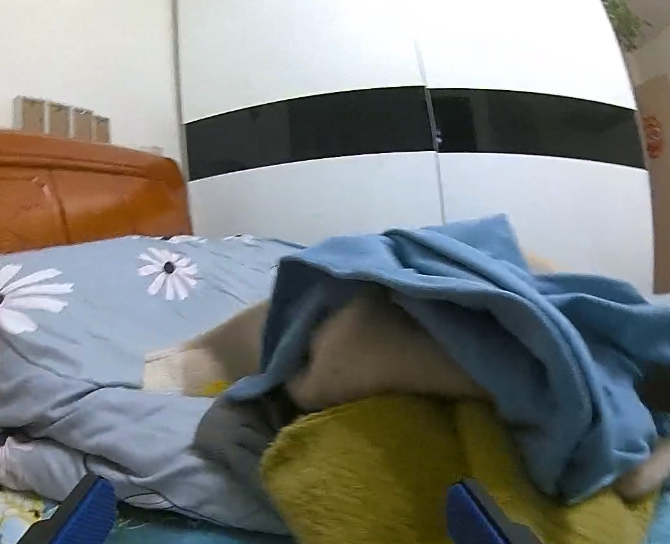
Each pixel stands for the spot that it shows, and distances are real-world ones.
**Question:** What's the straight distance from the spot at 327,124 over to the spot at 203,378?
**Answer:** 1413 mm

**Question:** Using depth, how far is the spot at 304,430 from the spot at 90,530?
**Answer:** 148 mm

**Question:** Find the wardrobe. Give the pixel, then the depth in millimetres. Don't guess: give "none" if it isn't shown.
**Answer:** 400,99, 1555 mm

